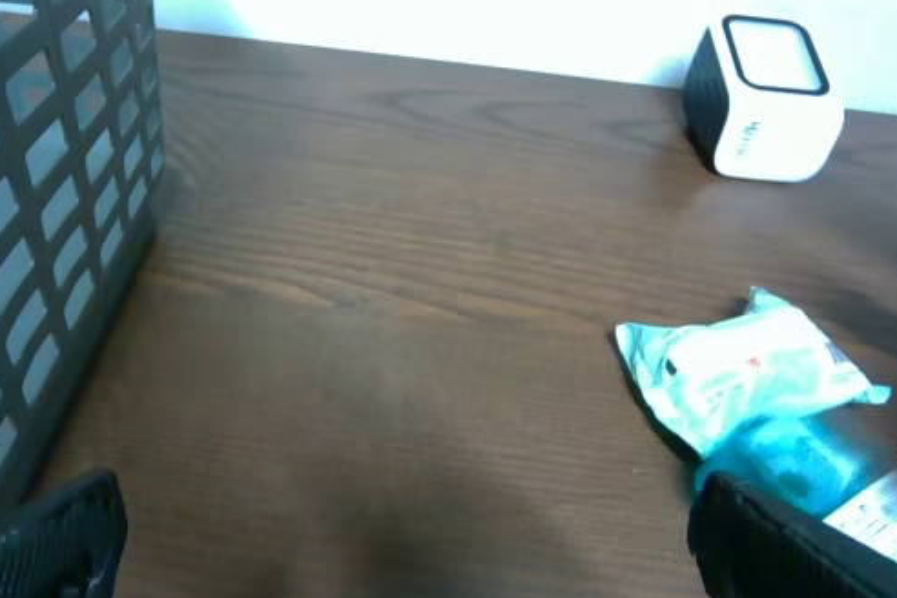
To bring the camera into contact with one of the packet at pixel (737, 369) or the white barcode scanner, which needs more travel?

the white barcode scanner

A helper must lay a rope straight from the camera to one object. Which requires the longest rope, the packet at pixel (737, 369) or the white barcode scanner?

the white barcode scanner

